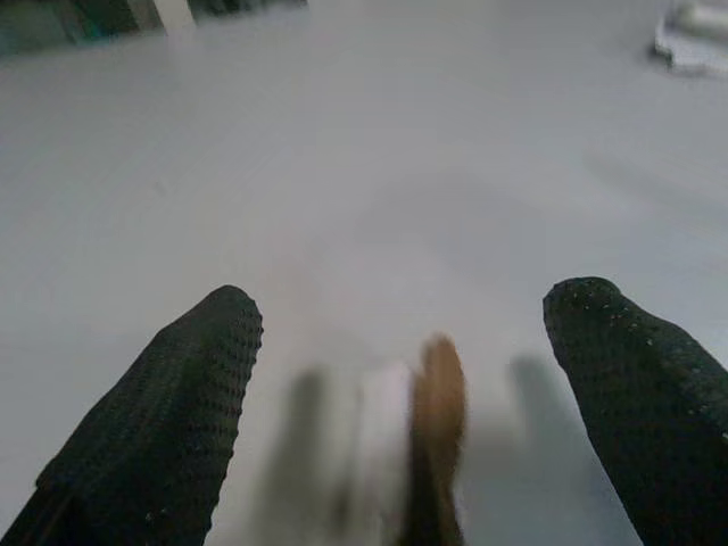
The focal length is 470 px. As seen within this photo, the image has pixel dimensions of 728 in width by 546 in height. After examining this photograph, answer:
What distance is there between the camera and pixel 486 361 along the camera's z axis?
160mm

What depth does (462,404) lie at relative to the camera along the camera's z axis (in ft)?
0.44

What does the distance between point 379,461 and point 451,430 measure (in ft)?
0.08

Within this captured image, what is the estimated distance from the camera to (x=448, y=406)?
13.2 centimetres

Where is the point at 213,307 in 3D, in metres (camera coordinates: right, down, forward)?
(-0.030, 0.007, 0.088)

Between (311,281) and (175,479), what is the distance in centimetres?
14.2

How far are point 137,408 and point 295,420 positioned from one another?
96mm

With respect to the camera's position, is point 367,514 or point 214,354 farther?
point 367,514

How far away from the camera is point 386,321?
0.18 m

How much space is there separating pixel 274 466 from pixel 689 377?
11.7cm

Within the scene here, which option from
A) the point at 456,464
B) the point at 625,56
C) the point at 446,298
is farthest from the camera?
the point at 625,56

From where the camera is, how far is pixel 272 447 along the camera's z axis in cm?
14.7

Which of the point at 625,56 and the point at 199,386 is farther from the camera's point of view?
the point at 625,56

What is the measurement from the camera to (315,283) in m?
0.20

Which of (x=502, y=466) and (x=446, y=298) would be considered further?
(x=446, y=298)

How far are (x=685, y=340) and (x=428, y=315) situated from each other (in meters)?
0.11

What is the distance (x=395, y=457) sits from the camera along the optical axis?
137 mm

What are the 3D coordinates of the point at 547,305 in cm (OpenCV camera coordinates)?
(4.1, 0.7, 10.4)

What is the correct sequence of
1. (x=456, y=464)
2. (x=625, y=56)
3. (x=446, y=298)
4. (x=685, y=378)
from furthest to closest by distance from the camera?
(x=625, y=56) → (x=446, y=298) → (x=456, y=464) → (x=685, y=378)

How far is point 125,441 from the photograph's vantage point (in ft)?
0.19

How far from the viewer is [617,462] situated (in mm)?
77

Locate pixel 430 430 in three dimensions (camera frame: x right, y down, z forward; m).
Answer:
(0.017, 0.044, 0.127)

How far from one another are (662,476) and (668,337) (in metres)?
0.02
